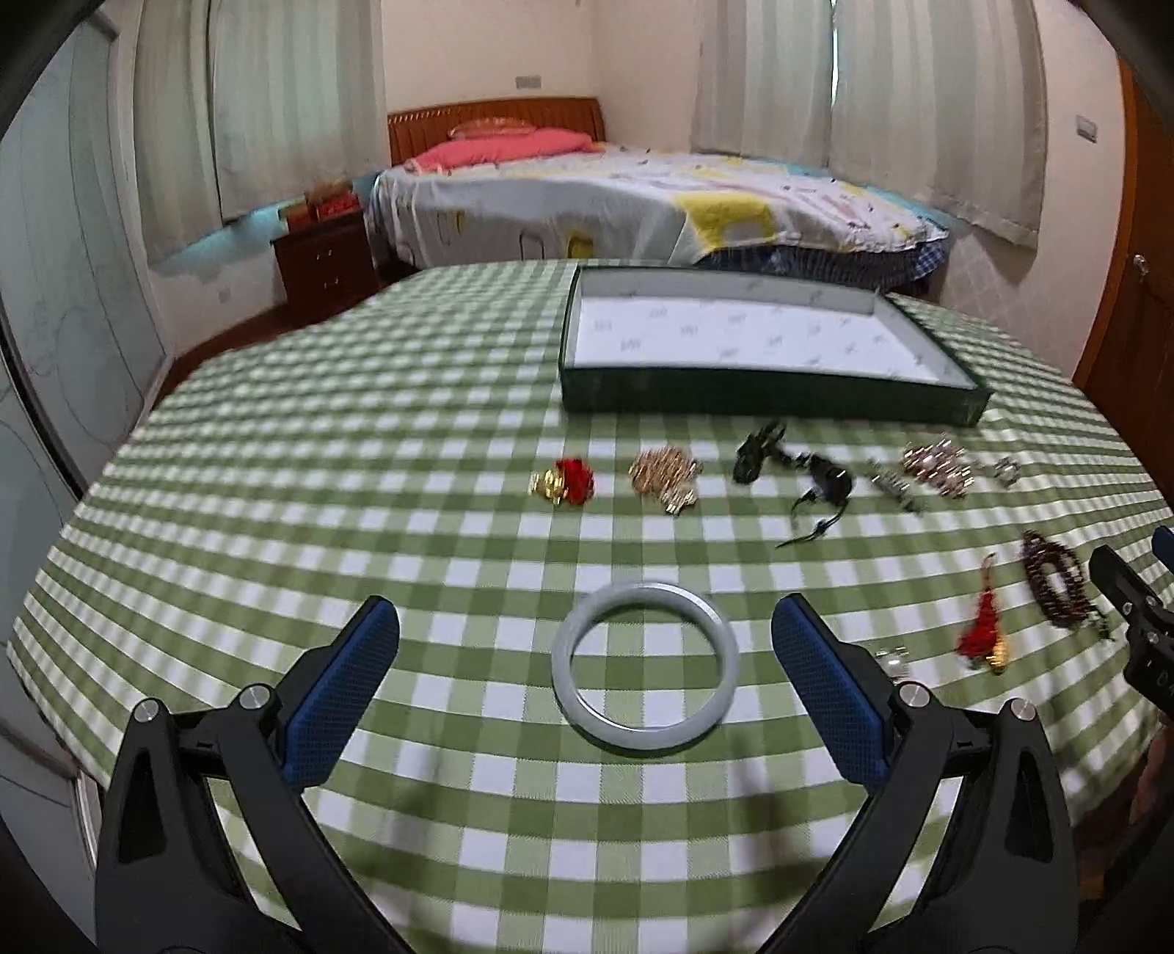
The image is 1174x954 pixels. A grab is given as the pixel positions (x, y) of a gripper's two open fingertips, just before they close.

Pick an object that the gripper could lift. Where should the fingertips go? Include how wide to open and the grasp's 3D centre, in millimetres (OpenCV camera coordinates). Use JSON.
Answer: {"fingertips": [[789, 489], [837, 456]], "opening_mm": 49, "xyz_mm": [125, -1, 227]}

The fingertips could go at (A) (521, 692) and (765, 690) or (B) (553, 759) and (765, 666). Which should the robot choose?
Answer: A

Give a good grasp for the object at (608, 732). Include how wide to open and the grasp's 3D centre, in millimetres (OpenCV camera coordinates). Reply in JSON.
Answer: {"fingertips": [[531, 636], [762, 675]], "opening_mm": 90, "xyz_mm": [22, 69, 157]}

